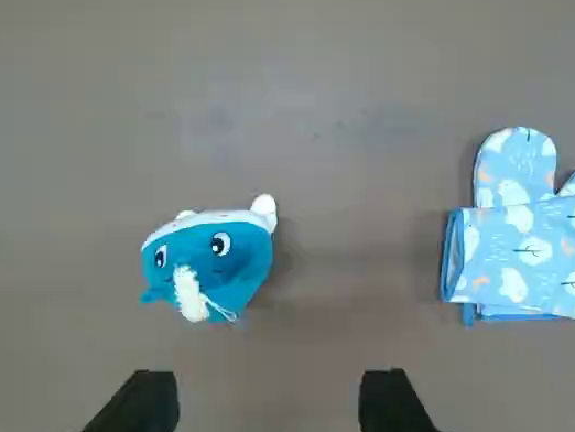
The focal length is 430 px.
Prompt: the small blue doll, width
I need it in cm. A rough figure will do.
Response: ~14 centimetres

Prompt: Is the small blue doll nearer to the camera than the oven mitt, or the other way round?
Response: the small blue doll

